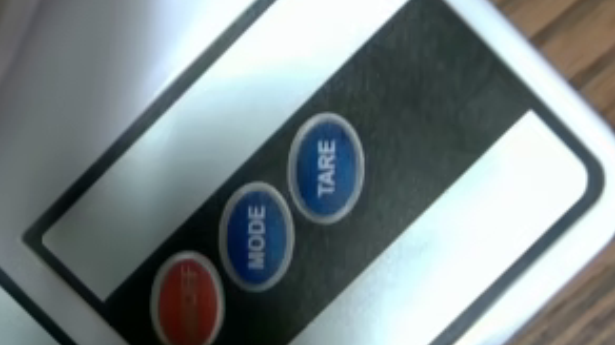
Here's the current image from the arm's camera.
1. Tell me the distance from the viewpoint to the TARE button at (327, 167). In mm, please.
Its depth is about 103 mm.
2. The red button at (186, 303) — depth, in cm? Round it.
Roughly 10 cm.
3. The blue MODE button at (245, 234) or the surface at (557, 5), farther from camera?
The surface at (557, 5) is the farther one.
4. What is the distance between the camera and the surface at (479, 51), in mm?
Depth: 106 mm.
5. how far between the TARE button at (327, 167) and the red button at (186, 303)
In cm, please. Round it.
Around 3 cm, point to point.
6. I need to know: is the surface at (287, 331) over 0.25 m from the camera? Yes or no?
no
